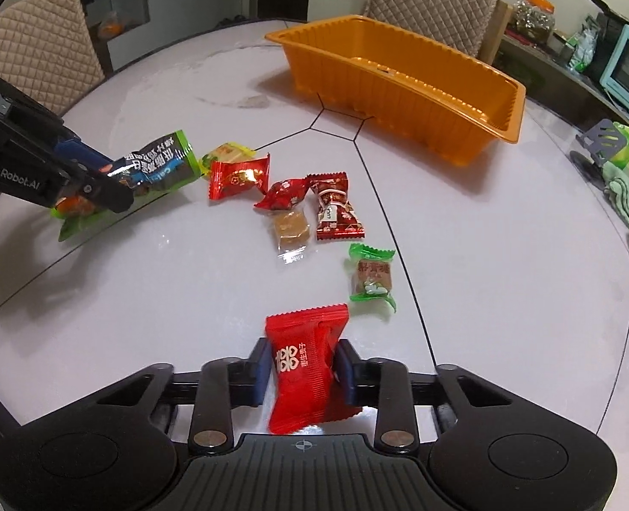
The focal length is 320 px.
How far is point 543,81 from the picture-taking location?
3.141 ft

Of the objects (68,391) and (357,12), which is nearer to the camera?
(68,391)

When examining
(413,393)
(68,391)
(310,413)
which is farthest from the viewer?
(68,391)

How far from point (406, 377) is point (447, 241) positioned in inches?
6.96

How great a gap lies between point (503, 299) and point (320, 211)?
0.153 metres

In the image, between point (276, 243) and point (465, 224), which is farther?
point (465, 224)

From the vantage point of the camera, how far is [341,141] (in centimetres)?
28.9

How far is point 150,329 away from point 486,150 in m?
0.376

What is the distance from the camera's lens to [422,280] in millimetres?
213

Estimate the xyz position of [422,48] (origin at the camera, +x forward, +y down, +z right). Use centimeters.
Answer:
(36.4, -29.4, 15.4)

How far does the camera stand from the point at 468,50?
0.855 meters

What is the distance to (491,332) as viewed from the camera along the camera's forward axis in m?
0.195

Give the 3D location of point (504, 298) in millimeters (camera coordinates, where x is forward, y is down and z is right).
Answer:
(211, 31, 145)

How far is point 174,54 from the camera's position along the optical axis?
1.325 feet

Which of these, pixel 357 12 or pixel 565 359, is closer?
pixel 565 359

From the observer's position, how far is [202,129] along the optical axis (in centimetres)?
28.5

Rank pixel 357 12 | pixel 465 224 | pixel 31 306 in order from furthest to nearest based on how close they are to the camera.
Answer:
pixel 357 12 → pixel 465 224 → pixel 31 306

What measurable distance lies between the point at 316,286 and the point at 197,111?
0.780 feet

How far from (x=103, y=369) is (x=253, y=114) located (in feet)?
0.886

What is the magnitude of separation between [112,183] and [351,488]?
194 mm

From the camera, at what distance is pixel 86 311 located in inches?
6.83

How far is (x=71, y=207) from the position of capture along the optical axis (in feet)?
0.539

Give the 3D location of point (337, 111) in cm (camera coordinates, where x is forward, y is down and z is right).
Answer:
(32.1, -15.6, 2.6)
